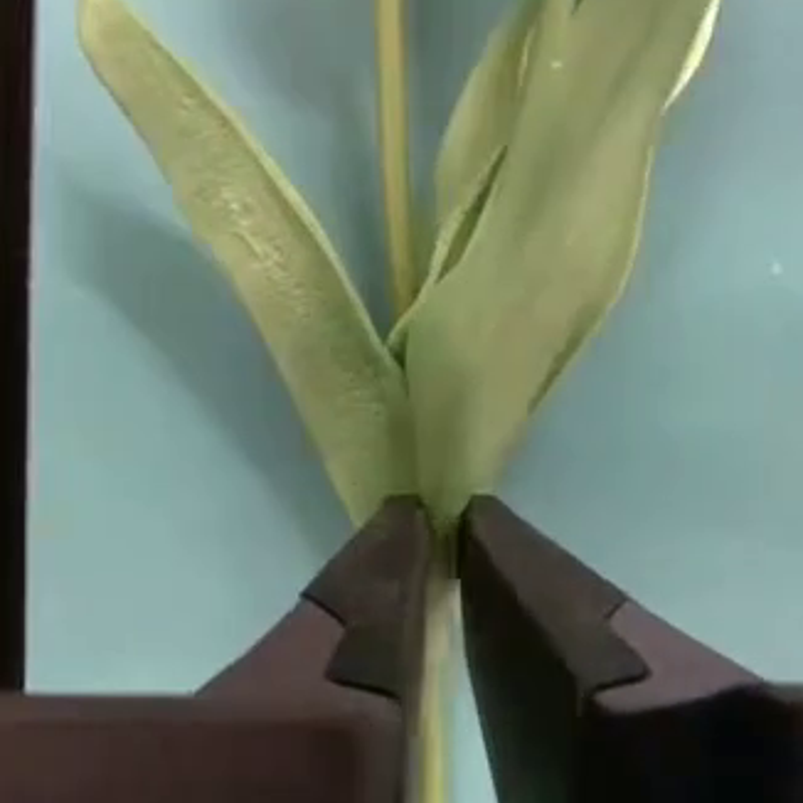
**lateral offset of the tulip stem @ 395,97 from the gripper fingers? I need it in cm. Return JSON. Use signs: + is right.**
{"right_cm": -0.7}

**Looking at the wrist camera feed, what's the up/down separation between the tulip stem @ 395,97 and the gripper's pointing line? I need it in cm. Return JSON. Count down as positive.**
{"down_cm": -5.7}

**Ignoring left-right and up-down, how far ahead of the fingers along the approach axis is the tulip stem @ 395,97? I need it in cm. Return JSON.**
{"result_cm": 1.9}

